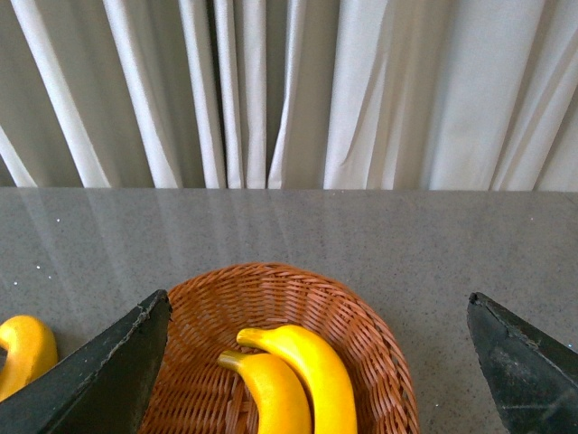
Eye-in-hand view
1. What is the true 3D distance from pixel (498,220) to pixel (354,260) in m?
0.256 metres.
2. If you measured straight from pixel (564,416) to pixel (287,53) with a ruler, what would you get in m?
0.517 metres.
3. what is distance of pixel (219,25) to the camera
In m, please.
0.493 metres.
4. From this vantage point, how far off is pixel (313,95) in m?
0.556 metres.
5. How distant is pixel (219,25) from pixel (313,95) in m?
0.166 metres.
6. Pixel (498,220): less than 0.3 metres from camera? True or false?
False.
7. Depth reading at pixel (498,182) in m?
0.604 metres.
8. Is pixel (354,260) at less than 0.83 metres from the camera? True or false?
True.
